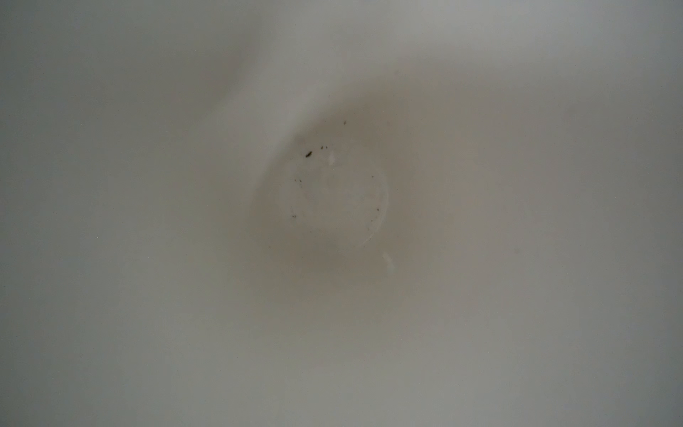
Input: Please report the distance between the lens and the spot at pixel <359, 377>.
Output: About 4.9 inches.
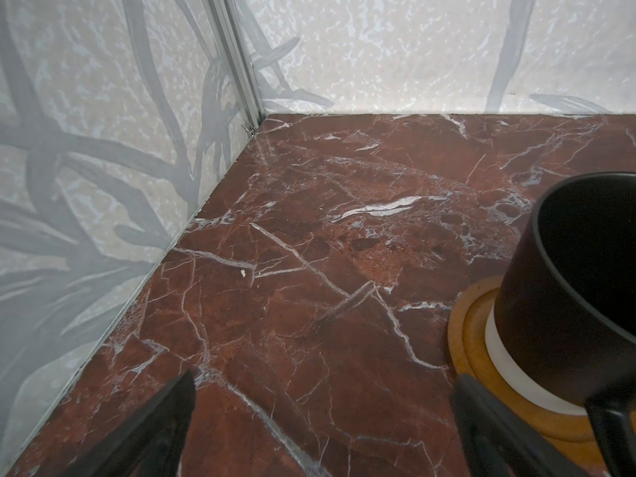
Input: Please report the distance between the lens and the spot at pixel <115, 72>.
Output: About 11.3 inches.
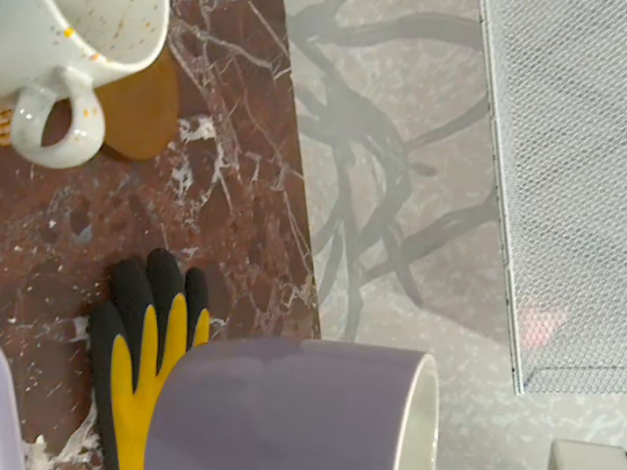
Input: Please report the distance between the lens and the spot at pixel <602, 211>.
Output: About 23.6 inches.
